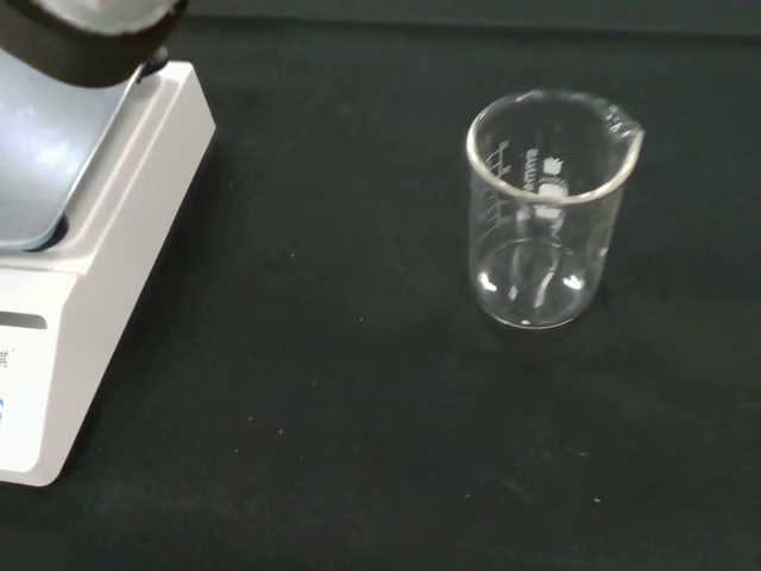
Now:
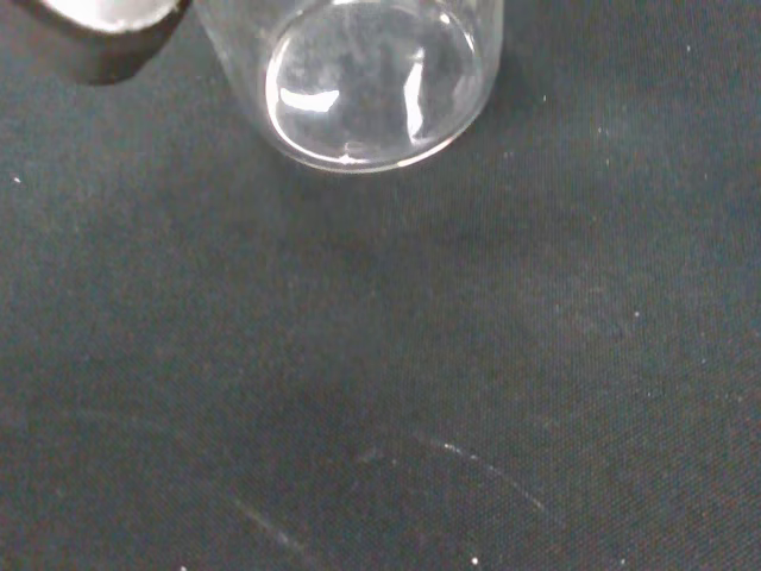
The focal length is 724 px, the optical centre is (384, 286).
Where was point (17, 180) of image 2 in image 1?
[367, 319]
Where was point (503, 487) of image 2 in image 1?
[609, 472]
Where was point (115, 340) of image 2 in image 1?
[424, 396]
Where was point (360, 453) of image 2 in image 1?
[543, 454]
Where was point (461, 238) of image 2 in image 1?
[585, 363]
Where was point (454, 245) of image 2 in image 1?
[582, 366]
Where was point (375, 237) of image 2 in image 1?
[543, 359]
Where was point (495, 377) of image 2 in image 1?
[603, 426]
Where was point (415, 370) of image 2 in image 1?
[566, 420]
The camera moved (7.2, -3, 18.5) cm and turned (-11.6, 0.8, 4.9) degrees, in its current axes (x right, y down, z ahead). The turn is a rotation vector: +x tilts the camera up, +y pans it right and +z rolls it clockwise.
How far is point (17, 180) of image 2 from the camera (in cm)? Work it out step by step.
Same point in image 1: (367, 319)
Lens distortion: small
Without the rotation = (367, 319) rotated by (11.6, -0.8, -4.9) degrees = (353, 173)
Parallax in x = 353 - 17 = 336 px
Pixels from centre = 353 - 384 = -31 px
Depth = (focal length * move right - pixels from centre * move ahead) / parallax = (724 * 7.2 - (-31) * 18.5) / 336 = (5212.8 - (-573.5)) / 336 = 5786.3 / 336 = 17.2 cm
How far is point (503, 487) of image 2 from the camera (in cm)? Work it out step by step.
Same point in image 1: (609, 472)
Lens distortion: small
Without the rotation = (609, 472) rotated by (11.6, -0.8, -4.9) degrees = (600, 303)
Parallax in y = 303 - 487 = -184 px
Pixels from centre = 303 - 286 = 17 px
Depth = (focal length * move down - pixels from centre * move ahead) / parallax = (724 * (-3) - 17 * 18.5) / (-184) = (-2172 - 314.5) / (-184) = -2486.5 / (-184) = 13.5 cm
